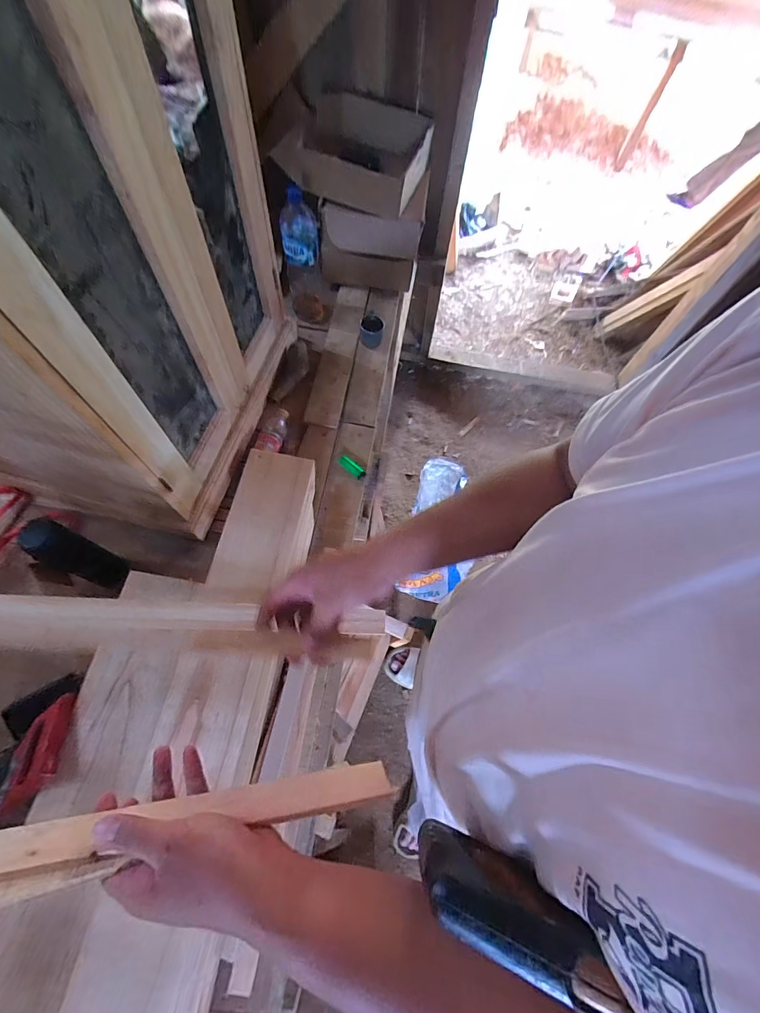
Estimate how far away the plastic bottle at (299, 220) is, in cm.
91.5
